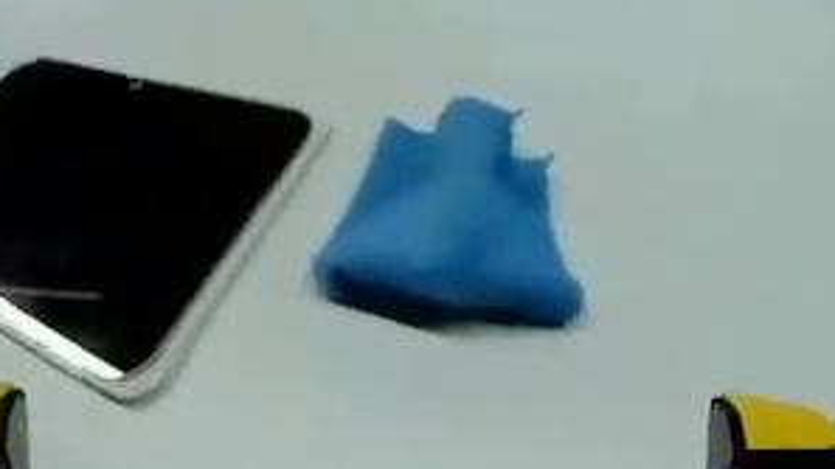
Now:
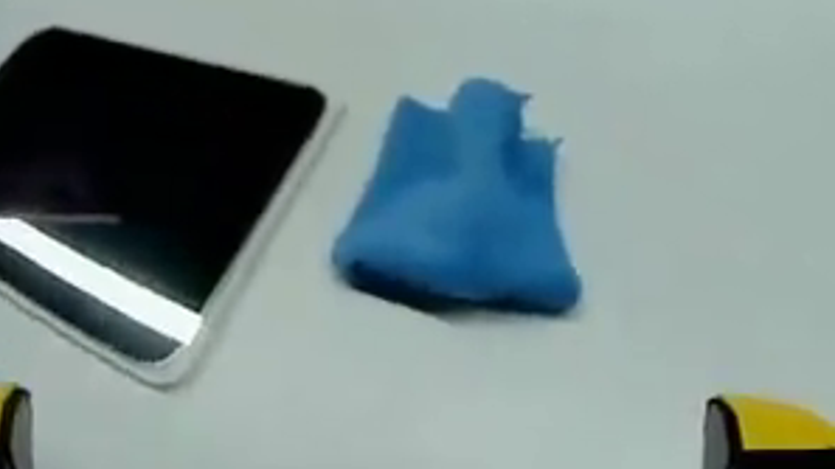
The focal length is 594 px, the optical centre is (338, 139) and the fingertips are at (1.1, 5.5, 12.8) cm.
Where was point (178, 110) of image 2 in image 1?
[161, 132]
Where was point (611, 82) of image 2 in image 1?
[601, 110]
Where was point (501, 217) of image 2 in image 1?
[495, 226]
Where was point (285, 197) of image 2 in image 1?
[268, 212]
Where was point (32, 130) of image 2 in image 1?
[14, 152]
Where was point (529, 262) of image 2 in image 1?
[528, 269]
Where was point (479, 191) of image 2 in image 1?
[471, 201]
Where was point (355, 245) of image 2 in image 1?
[341, 253]
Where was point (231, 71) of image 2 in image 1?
[216, 96]
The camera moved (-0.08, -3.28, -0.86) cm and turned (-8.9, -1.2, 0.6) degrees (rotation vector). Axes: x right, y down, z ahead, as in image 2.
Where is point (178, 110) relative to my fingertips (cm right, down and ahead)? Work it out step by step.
In image 1: (161, 132)
Lens distortion: small
Corrected for the turn = (161, 132) rotated by (8.9, 1.2, -0.6) degrees = (172, 41)
Parallax in y = 41 - 110 = -69 px
Pixels from centre = 41 - 139 = -98 px
Depth = (focal length * move down - pixels from centre * move ahead) / parallax = (594 * (-3.28) - (-98) * (-0.86)) / (-69) = (-1948.32 - 84.28) / (-69) = -2032.6 / (-69) = 29.5 cm
Right of the camera ≈ -8.1 cm
Down from the camera ≈ -1.4 cm
Offset = (right, down, depth) - fingertips = (-8.1, -1.4, 29.5) - (1.1, 5.5, 12.8) = (-9.2, -6.9, 16.7) cm
Between the fingers? no
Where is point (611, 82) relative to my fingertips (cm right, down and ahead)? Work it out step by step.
In image 1: (601, 110)
Lens distortion: large, but it mostly cancels out here
Corrected for the turn = (601, 110) rotated by (8.9, 1.2, -0.6) degrees = (621, 12)
Parallax in y = 12 - 82 = -70 px
Pixels from centre = 12 - 139 = -127 px
Depth = (focal length * move down - pixels from centre * move ahead) / parallax = (594 * (-3.28) - (-127) * (-0.86)) / (-70) = (-1948.32 - 109.22) / (-70) = -2057.54 / (-70) = 29.4 cm
Right of the camera ≈ 14.6 cm
Down from the camera ≈ -3.0 cm
Offset = (right, down, depth) - fingertips = (14.6, -3.0, 29.4) - (1.1, 5.5, 12.8) = (13.5, -8.5, 16.6) cm
Between the fingers? no
